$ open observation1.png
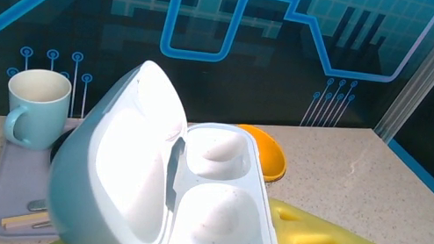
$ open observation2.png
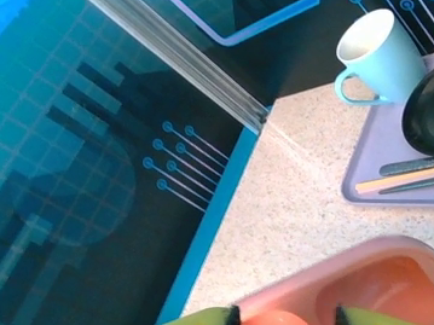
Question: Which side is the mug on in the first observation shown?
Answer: left

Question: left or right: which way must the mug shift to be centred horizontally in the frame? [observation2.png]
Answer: left

